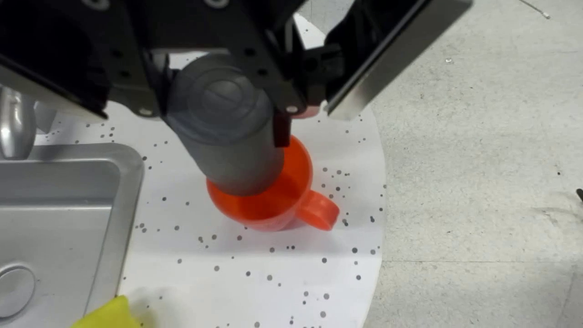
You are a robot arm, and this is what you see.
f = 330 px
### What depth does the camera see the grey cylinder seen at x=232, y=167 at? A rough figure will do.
15 cm.

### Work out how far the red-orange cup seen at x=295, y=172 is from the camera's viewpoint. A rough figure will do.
19 cm.

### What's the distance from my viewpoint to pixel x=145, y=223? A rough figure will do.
21 cm.

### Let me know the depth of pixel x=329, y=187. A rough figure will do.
22 cm.

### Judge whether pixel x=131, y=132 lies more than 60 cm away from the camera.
No.

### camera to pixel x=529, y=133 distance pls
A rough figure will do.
87 cm.

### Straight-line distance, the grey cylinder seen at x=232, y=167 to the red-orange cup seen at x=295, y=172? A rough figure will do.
5 cm.

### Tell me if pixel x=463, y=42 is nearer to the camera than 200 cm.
Yes.

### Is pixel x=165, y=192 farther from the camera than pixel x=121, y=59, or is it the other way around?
Pixel x=165, y=192.

